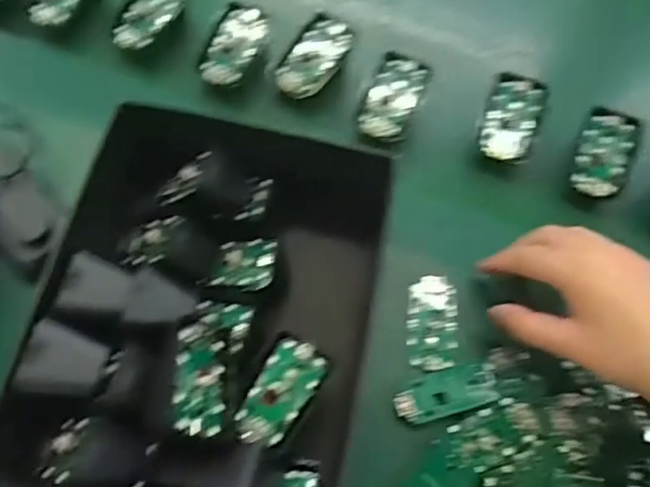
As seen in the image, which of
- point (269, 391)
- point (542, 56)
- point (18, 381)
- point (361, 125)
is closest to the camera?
point (18, 381)

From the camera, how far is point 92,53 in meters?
0.534

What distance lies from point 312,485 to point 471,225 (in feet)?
0.874

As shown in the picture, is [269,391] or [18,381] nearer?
[18,381]

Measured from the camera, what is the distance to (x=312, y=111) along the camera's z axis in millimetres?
497

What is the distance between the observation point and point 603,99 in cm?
119.5

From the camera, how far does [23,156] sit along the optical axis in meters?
0.449

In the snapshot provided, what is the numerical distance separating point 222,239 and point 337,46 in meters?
0.187

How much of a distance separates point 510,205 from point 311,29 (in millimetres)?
216

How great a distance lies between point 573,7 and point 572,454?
3.407 ft

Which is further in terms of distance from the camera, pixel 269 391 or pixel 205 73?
pixel 205 73

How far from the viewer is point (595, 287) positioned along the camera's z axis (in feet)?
1.141

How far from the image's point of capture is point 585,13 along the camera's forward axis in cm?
117.5

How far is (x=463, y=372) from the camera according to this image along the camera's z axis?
415 millimetres

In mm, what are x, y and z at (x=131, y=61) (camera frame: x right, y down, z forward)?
(-165, -155, 530)

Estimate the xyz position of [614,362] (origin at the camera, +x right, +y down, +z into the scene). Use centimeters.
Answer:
(15.8, 6.5, 33.9)

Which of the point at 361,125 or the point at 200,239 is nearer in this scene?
the point at 200,239

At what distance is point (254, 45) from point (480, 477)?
361mm

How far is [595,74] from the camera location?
3.931ft

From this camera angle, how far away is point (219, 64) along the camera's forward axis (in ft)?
1.629

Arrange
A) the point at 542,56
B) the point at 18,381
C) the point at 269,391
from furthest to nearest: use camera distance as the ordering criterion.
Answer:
the point at 542,56 → the point at 269,391 → the point at 18,381

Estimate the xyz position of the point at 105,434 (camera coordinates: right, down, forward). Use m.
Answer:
(-0.117, 0.102, 0.332)

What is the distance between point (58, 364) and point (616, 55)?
1.160 metres
